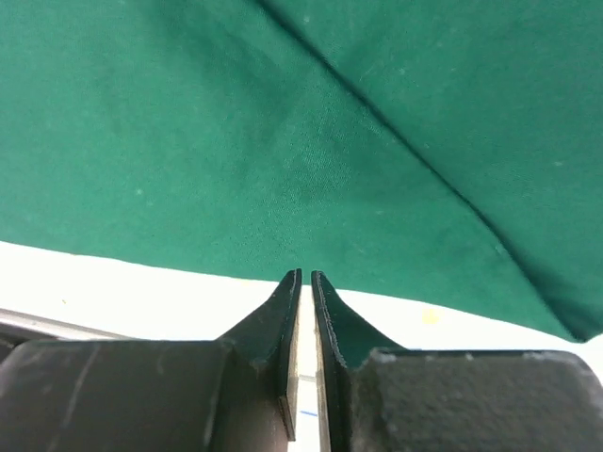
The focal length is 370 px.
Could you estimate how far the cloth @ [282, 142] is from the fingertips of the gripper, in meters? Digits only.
0.059
